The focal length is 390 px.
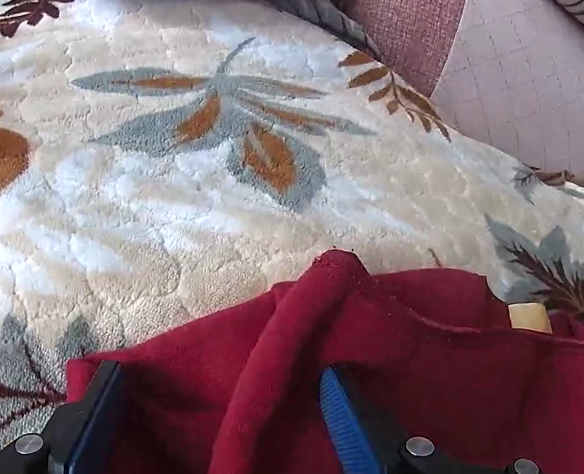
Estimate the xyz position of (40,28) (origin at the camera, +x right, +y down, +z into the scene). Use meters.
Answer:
(-0.175, -0.163, 0.215)

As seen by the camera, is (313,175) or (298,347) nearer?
(298,347)

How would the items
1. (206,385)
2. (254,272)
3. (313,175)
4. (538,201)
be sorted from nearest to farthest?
(206,385), (254,272), (313,175), (538,201)

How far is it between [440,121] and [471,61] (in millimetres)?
83

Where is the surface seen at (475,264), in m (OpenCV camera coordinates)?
(0.112, 0.014, 0.218)

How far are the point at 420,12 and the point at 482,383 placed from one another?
1.050ft

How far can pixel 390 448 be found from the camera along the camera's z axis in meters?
0.075

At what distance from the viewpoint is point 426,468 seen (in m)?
0.068

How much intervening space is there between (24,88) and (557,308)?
37.7 centimetres

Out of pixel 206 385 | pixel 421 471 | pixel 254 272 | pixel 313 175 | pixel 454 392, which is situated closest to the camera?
pixel 421 471

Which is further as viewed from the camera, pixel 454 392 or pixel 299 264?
pixel 299 264

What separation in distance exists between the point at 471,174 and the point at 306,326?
22.6cm

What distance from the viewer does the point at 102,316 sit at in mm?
122

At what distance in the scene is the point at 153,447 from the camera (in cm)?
9.7

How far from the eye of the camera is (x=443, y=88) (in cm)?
34.5

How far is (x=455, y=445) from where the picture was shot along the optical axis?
122mm

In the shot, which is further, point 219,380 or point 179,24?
point 179,24

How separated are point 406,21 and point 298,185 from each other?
23.7 centimetres

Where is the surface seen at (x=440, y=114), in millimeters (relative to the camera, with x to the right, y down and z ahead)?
(140, -113, 331)

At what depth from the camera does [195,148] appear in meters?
0.193

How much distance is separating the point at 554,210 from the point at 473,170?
116 millimetres

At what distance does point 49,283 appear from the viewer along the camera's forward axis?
0.121 meters

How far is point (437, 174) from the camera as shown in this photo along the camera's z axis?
0.260m
